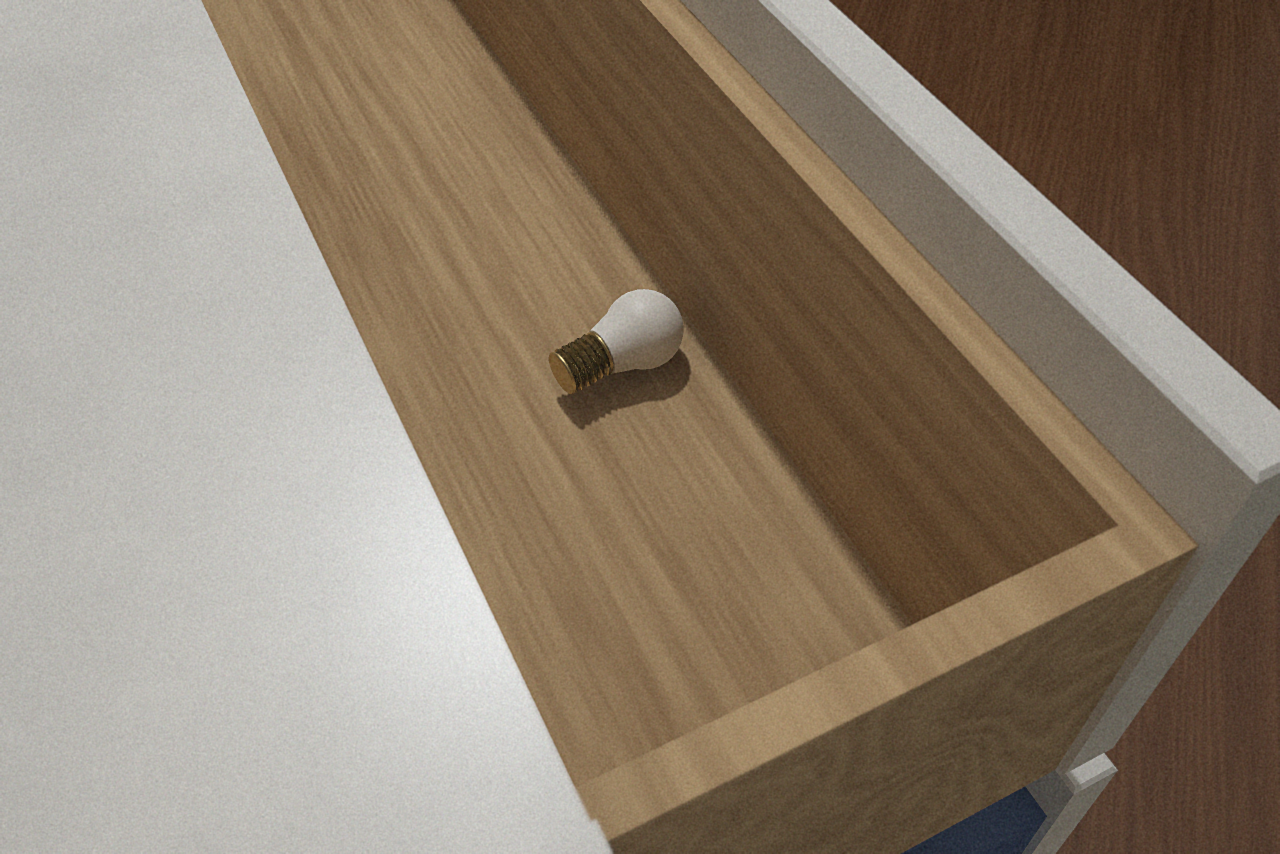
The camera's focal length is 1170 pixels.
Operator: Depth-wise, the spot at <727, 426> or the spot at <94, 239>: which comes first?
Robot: The spot at <94, 239>
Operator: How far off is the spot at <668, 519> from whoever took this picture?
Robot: About 27.0 cm
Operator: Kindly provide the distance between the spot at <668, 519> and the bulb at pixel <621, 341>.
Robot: About 4.6 cm
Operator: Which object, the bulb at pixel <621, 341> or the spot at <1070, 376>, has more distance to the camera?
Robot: The bulb at pixel <621, 341>
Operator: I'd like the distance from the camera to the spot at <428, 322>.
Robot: About 31.2 cm
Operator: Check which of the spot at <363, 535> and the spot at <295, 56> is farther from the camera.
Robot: The spot at <295, 56>
